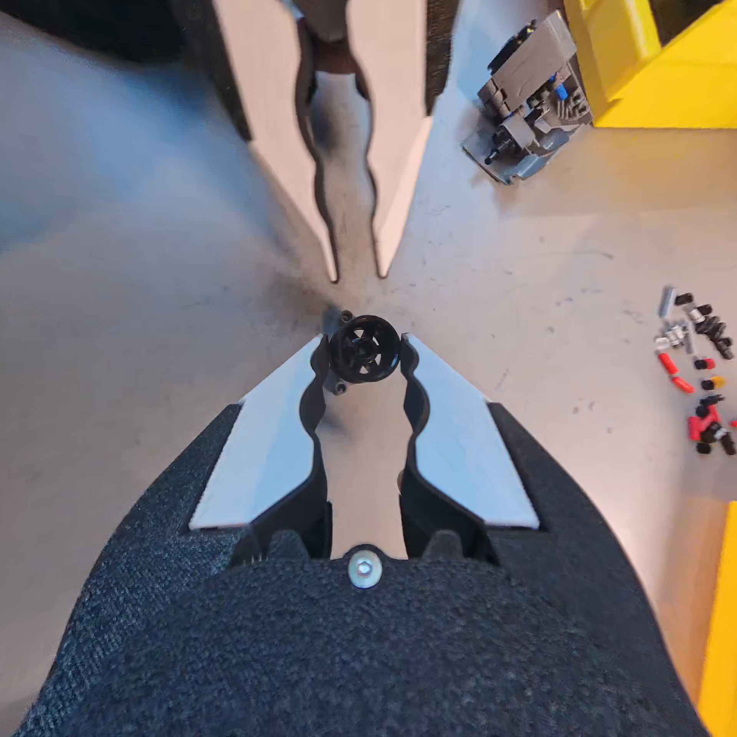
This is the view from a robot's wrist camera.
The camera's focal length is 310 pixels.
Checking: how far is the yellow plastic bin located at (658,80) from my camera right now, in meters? 0.193 meters
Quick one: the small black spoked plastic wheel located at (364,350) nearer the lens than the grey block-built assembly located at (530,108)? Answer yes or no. Yes
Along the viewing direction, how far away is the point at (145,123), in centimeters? 17.3 centimeters
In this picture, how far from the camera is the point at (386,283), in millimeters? 188 millimeters
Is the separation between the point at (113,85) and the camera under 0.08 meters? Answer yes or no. No
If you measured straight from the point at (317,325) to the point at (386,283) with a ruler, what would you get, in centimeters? 5.0 centimeters
